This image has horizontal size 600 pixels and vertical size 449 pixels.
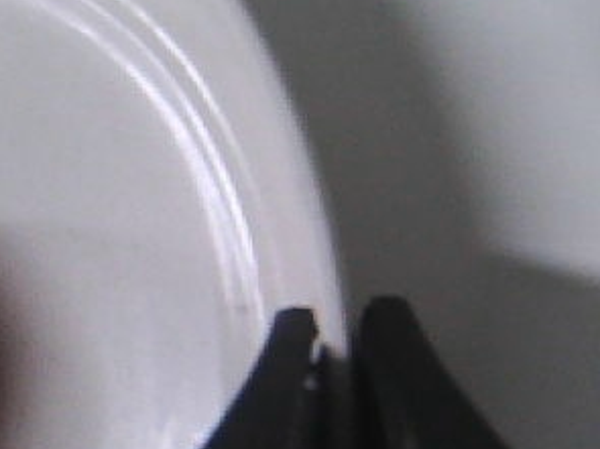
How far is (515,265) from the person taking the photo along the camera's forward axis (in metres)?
0.13

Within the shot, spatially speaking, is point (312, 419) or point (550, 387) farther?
point (550, 387)

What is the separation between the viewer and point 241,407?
0.304 ft

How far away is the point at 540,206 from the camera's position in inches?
5.07

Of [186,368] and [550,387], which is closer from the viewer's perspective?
[550,387]

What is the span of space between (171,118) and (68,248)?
0.087 feet

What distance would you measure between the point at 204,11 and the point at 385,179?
0.04 metres

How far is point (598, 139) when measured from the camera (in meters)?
0.13

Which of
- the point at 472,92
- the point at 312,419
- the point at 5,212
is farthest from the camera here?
the point at 5,212

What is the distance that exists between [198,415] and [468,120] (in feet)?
0.18

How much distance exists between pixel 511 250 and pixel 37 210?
2.93 inches

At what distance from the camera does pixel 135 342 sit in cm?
14.9

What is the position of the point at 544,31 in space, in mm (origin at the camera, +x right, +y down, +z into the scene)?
(33, -26, 133)

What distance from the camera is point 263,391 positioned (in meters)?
0.10

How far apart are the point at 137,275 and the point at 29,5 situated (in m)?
0.05

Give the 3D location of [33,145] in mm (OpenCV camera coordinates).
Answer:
(-42, -13, 160)

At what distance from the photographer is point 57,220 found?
0.16 metres

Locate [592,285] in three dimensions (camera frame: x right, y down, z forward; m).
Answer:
(0.036, 0.008, 0.124)

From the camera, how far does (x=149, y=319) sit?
0.15 meters

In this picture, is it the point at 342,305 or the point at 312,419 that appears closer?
the point at 312,419

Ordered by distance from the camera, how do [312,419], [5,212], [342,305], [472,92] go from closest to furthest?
[312,419] < [342,305] < [472,92] < [5,212]

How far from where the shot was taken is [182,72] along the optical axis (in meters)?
0.14

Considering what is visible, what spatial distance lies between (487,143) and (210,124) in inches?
1.55
